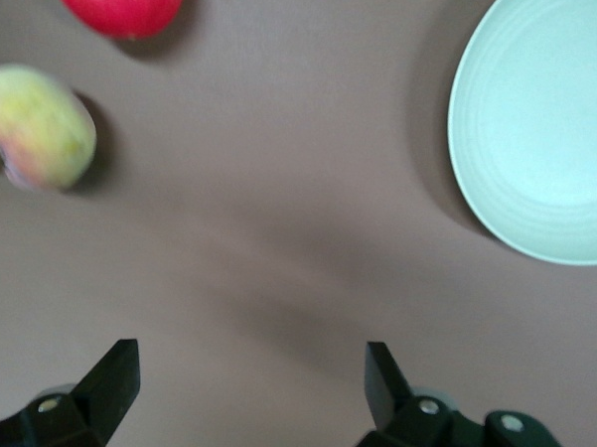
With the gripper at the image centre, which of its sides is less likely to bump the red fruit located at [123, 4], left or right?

right

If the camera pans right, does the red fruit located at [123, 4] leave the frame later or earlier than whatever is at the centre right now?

earlier

